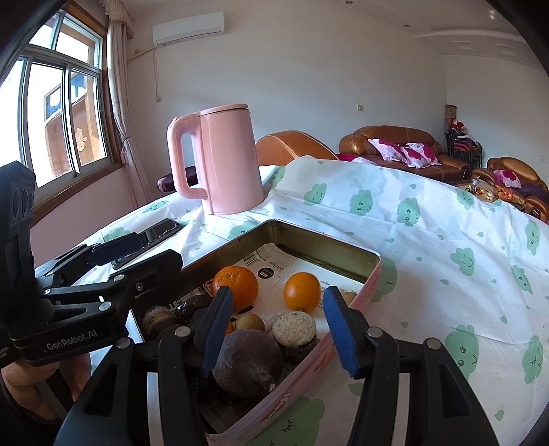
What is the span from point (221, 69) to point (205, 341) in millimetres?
2543

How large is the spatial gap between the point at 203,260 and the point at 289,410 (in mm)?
162

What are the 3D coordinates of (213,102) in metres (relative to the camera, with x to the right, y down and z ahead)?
(-0.689, -1.449, 1.870)

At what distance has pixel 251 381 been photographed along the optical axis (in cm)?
10.2

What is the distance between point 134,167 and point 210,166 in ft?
5.956

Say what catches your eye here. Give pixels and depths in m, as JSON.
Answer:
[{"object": "dull dark purple fruit", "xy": [252, 360], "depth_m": 0.109}, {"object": "cloud-print tablecloth", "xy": [446, 240], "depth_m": 0.254}, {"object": "tin tray", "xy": [372, 274], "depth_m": 0.158}]

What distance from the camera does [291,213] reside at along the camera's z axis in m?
0.358

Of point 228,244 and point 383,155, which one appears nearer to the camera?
point 228,244

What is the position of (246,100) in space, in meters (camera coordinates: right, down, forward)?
(-0.341, -1.503, 1.967)

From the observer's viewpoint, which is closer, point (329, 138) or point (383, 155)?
point (383, 155)

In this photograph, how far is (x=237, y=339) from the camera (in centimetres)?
11.9

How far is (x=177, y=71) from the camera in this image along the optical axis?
1.560 meters

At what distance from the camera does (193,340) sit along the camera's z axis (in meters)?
0.071

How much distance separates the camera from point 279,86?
1.975m

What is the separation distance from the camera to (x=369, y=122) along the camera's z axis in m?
2.460

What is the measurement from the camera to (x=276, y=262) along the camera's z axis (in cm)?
25.9

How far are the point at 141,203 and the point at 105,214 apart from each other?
0.478 m

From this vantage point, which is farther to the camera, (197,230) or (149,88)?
(149,88)
